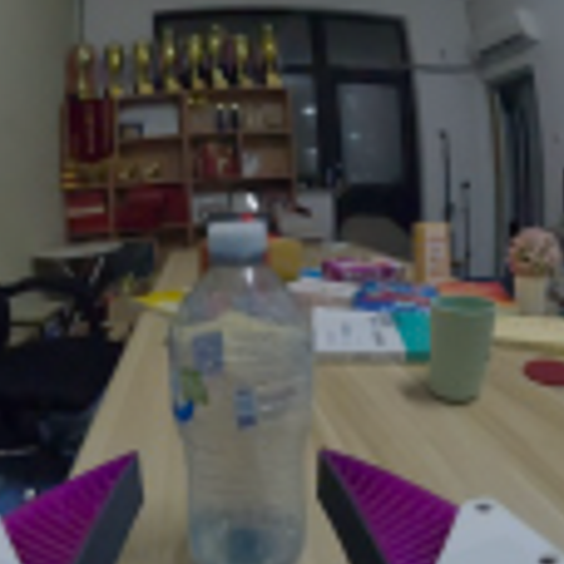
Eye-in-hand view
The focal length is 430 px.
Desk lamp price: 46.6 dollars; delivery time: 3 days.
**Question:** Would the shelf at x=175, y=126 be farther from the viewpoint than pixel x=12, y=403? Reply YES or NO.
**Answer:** YES

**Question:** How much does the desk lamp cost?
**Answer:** 46.6 dollars

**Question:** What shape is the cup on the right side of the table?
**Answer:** The cup is roughly cylindrical.

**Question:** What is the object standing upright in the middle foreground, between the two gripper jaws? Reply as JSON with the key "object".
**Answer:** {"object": "clear plastic bottle"}

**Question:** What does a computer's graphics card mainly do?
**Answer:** It processes and produces the images shown on a screen.

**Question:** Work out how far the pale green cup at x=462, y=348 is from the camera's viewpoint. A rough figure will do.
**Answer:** I'd estimate 44 cm.

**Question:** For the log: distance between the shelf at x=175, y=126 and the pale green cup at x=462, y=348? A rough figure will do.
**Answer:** 337 cm

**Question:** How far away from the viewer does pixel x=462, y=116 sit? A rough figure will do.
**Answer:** 378 cm.

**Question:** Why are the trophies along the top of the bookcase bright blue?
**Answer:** They aren't blue; they're gold.

